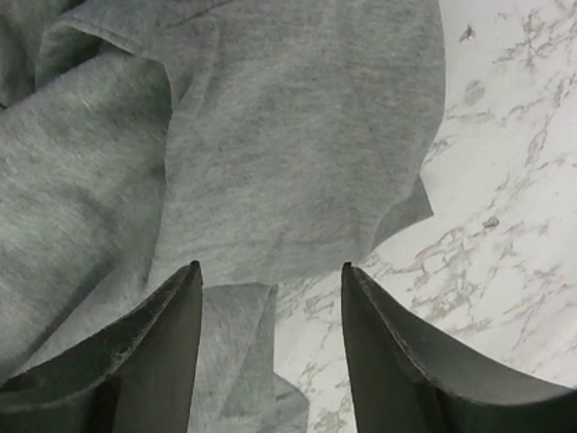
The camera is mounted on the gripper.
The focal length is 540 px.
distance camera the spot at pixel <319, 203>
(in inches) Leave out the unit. 8.9
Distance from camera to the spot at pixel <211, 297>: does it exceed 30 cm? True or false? False.
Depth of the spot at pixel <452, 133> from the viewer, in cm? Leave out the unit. 27.9
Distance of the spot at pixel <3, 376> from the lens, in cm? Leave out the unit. 22.0
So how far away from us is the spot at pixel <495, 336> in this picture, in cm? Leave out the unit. 41.0
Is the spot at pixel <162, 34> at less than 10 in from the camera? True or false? True.
